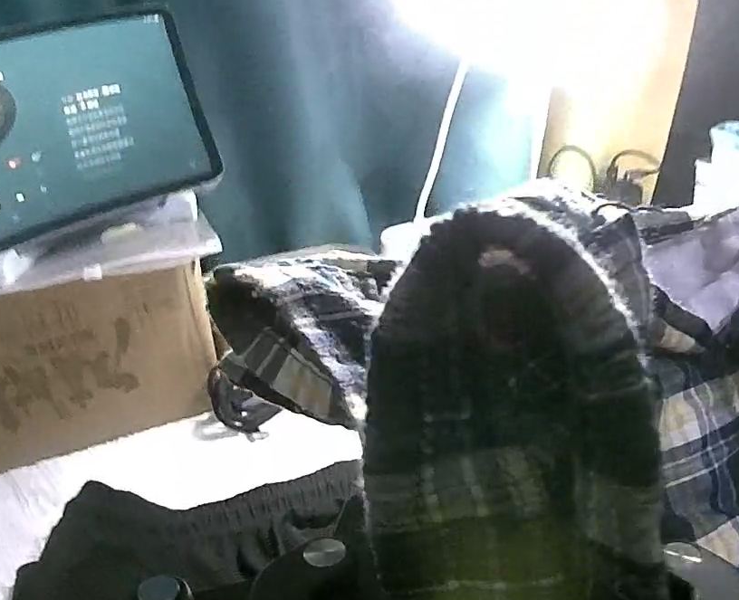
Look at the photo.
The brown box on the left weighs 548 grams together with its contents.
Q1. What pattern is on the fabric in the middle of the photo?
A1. Plaid checks

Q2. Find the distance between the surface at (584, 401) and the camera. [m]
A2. Around 0.066 meters

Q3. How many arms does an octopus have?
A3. An octopus has eight arms.

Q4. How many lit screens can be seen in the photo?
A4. There is one lit screen.

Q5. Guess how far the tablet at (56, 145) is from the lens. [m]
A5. Around 0.338 meters

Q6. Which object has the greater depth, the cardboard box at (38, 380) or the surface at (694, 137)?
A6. The surface at (694, 137)

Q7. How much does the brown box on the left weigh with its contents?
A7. It weighs 548 grams with its contents.

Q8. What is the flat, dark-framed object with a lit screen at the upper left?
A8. It is a tablet.

